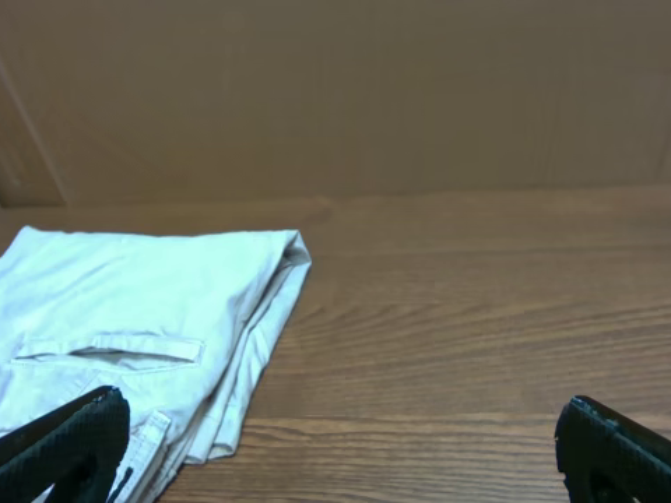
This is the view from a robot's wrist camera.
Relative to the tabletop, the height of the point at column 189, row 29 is 21.6 centimetres.
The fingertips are 16.8 centimetres off the tabletop.
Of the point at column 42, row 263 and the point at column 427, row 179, the point at column 427, row 179 is lower.
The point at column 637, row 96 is 11.5 centimetres above the tabletop.
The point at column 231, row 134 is 9.2 centimetres above the tabletop.
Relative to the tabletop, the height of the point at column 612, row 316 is 0.0 centimetres.
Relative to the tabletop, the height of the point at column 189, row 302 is 4.9 centimetres.
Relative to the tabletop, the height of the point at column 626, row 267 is 0.0 centimetres.
